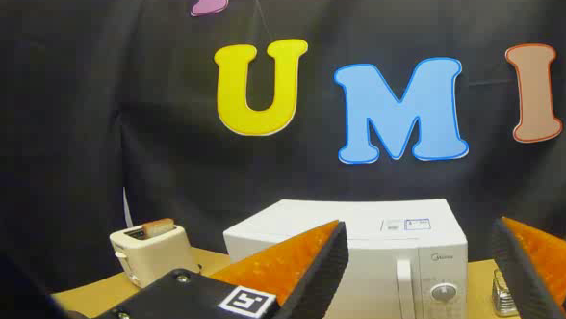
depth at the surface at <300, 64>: 86.5cm
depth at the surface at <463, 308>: 40.2cm
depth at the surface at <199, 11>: 102.2cm
